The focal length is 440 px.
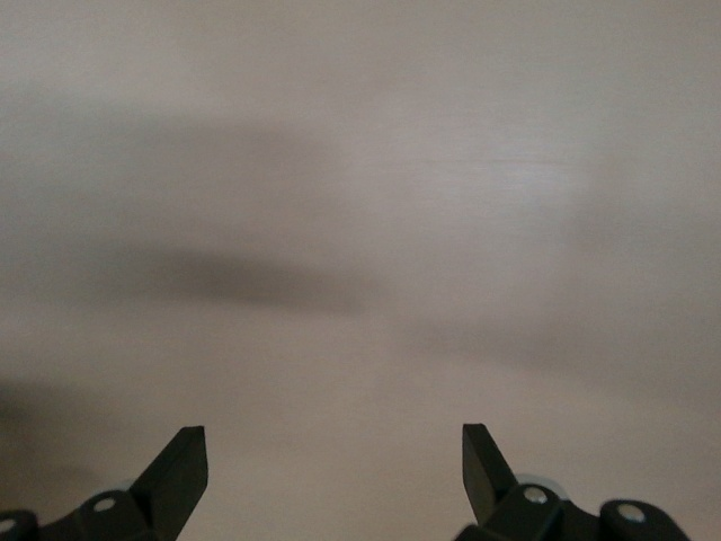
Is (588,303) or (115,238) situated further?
(588,303)

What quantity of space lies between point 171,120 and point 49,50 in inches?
3.10

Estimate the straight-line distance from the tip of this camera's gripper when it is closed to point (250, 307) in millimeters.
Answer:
171

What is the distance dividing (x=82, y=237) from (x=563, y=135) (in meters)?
0.34

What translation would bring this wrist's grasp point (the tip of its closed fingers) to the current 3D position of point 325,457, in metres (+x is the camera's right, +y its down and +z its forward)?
(-0.020, 0.091, 0.191)

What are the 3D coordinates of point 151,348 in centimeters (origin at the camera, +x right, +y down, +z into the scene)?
(-15.5, 5.6, 31.8)

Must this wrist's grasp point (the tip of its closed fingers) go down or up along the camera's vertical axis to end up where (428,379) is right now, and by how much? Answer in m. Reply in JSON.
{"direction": "down", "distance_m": 0.024}

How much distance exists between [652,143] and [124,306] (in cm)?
39.2

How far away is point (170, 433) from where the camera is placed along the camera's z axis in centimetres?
33.7

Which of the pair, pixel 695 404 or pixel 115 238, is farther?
pixel 695 404

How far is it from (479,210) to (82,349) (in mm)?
303

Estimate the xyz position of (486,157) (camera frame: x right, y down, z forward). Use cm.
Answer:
(8.5, -7.9, 30.0)

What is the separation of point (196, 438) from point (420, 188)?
0.718 ft

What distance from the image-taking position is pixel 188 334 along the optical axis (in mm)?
317

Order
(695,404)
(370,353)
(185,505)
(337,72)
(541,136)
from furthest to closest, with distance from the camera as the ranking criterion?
1. (695,404)
2. (370,353)
3. (541,136)
4. (337,72)
5. (185,505)

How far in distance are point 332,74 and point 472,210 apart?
13.1 cm

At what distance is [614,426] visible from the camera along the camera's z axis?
0.37m

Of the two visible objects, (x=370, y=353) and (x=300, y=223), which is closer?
(x=300, y=223)

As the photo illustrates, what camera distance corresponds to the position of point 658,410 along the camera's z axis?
370 millimetres

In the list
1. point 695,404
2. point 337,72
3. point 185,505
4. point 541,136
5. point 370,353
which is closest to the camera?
point 185,505

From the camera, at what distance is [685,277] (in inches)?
13.29

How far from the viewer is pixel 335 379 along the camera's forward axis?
0.34 metres

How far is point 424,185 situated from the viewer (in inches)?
11.91

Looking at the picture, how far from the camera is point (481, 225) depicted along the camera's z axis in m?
0.31

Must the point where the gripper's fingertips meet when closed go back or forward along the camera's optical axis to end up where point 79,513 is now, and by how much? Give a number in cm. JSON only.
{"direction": "back", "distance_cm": 6.3}

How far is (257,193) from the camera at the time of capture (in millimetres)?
295

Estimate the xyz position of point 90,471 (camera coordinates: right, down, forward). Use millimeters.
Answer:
(-214, 157, 339)
